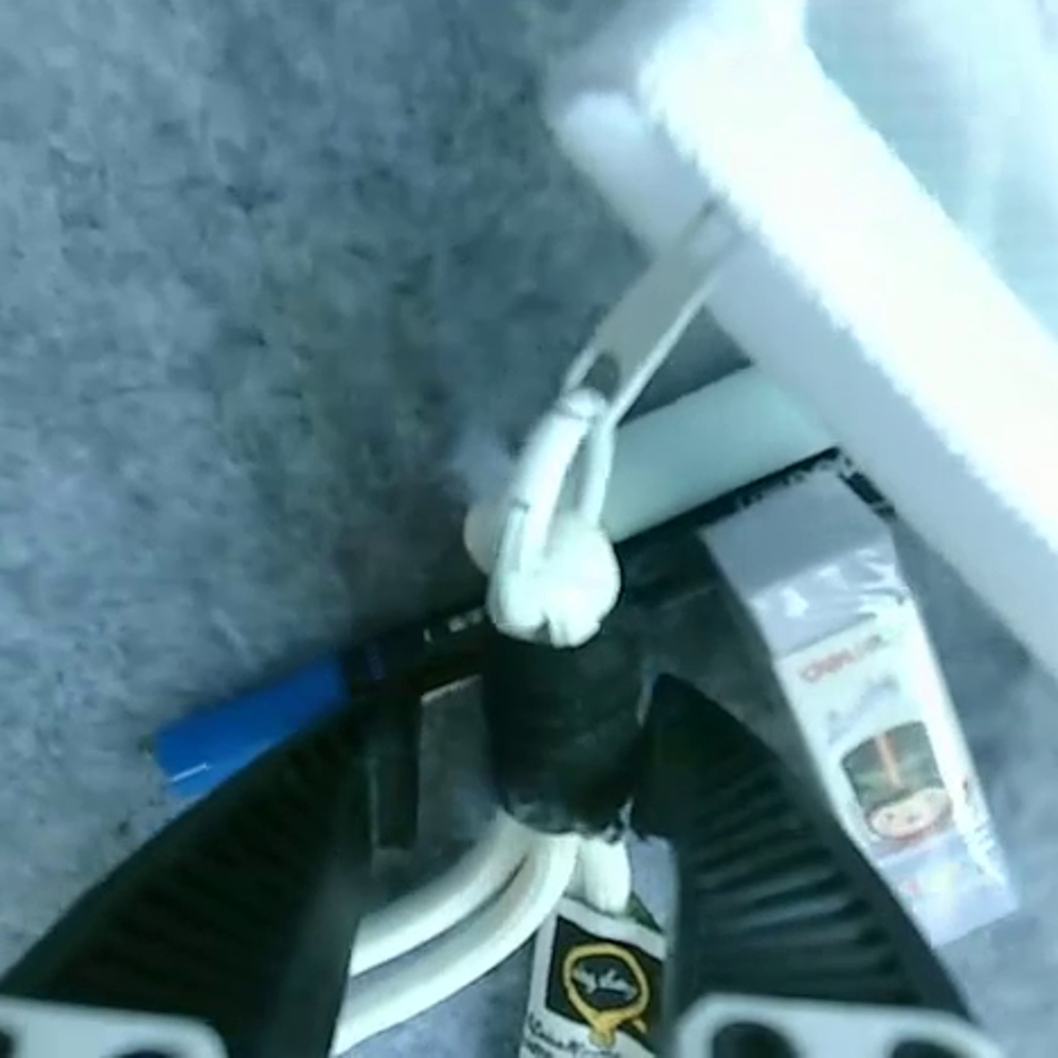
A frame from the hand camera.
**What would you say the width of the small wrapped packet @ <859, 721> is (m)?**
0.016 meters.

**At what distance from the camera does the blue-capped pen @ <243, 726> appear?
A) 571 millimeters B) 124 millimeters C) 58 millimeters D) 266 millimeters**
B)

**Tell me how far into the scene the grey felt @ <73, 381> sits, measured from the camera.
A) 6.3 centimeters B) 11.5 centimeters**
B)

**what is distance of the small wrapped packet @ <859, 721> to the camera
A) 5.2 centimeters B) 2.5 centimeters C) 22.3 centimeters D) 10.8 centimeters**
D)

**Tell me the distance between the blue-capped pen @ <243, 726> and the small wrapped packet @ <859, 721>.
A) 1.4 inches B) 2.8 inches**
B)

